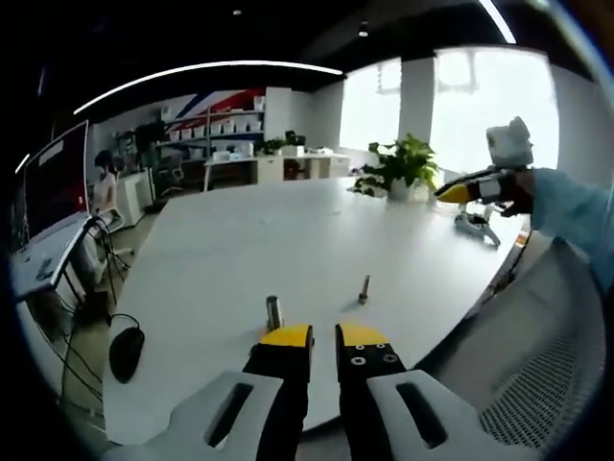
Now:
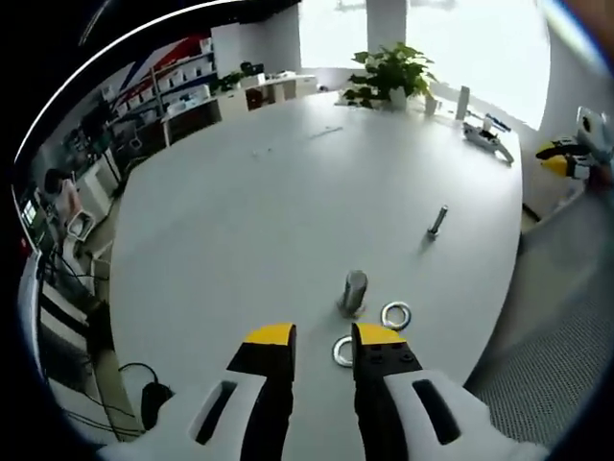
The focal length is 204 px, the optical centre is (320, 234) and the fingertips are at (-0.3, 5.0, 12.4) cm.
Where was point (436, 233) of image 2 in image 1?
[367, 299]
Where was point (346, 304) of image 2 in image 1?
[268, 321]
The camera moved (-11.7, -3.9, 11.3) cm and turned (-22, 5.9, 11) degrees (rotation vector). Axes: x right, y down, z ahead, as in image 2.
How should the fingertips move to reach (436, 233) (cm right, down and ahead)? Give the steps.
Match in image 1: (367, 299)
Lens distortion: too large to triangulate
Estimated depth ≈ 26.9 cm
Right of the camera ≈ 17.3 cm
Down from the camera ≈ -0.1 cm
Offset = (right, down, depth) − fingertips = (17.3, -0.1, 26.9) − (-0.3, 5.0, 12.4) = (17.6, -5.1, 14.5) cm
Is that point where the fingertips would close? no
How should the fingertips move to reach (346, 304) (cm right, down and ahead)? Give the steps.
Match in image 1: (268, 321)
Lens distortion: small
Corrected for the turn = (268, 321) rotated by (22, -5.9, -11) degrees = (260, 249)
Parallax in x = 260 − 346 = -86 px
Pixels from centre = 260 − 320 = -60 px
Depth = (focal length × move right − pixels from centre × move ahead) / parallax = (204 × (-11.7) − (-60) × 11.3) / (-86) = (-2386.8 − (-678)) / (-86) = -1708.8 / (-86) = 19.9 cm
Right of the camera ≈ 2.7 cm
Down from the camera ≈ 7.2 cm
Offset = (right, down, depth) − fingertips = (2.7, 7.2, 19.9) − (-0.3, 5.0, 12.4) = (3.0, 2.2, 7.5) cm
Is that point where the fingertips would close? no
